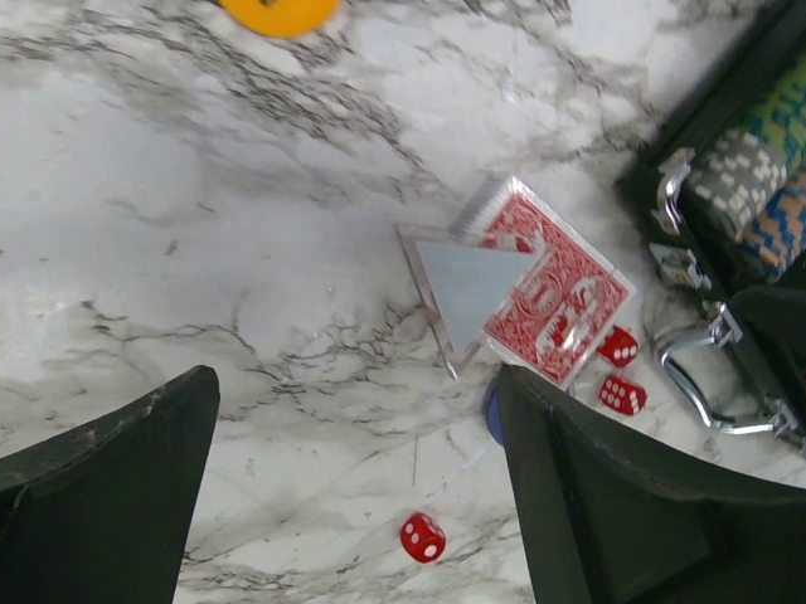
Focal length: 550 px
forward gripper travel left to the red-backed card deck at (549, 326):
71 millimetres
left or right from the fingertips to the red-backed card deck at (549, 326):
Right
